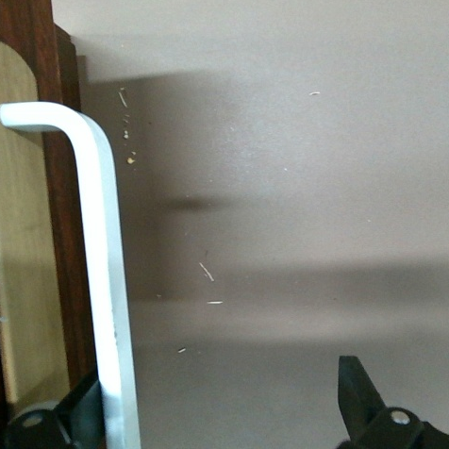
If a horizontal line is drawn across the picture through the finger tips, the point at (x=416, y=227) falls above it.
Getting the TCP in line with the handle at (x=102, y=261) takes 0.040 meters left and 0.054 meters up.
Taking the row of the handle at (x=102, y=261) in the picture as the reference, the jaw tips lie below it.
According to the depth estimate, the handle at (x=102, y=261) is 0.121 meters from the camera.
